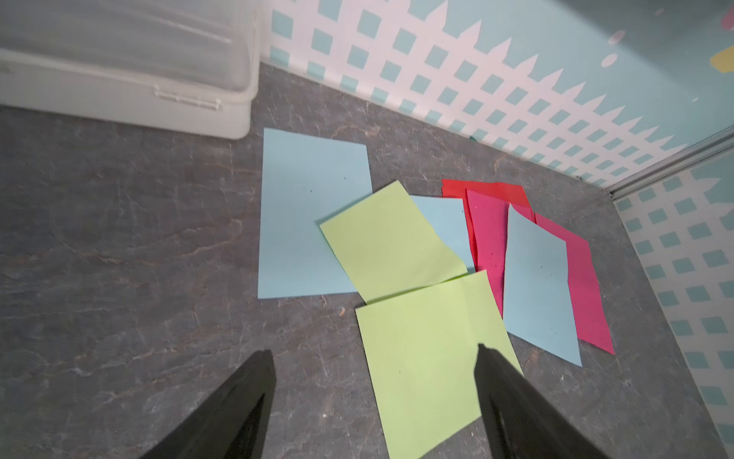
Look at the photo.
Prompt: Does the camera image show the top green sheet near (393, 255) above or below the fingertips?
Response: The top green sheet near (393, 255) appears above the fingertips in the camera image.

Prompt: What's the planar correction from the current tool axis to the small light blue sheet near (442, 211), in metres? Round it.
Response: The sideways and vertical offset from the gripper's axis to the small light blue sheet near (442, 211) is 0.11 metres to the right and 0.08 metres down.

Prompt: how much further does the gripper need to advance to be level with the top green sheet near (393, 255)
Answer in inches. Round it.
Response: Close to 9 inches.

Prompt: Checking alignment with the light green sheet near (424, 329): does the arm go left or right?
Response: The light green sheet near (424, 329)? right.

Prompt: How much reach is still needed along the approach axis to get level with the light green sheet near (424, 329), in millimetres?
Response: I'd say 162 millimetres.

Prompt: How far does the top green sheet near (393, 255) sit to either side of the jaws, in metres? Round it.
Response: About 0.03 metres to the right.

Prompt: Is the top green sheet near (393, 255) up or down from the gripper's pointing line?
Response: In gripper coordinates, pointing straight at the top green sheet near (393, 255) requires the gripper to move down.

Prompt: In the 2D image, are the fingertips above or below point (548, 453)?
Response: In the 2D image, the fingertips are above point (548, 453).

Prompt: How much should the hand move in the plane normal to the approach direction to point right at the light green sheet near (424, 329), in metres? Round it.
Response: The sideways and vertical offset from the gripper's axis to the light green sheet near (424, 329) is 0.07 metres to the right and 0.16 metres down.

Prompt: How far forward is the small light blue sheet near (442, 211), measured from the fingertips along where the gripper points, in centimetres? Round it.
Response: Around 30 centimetres forward.

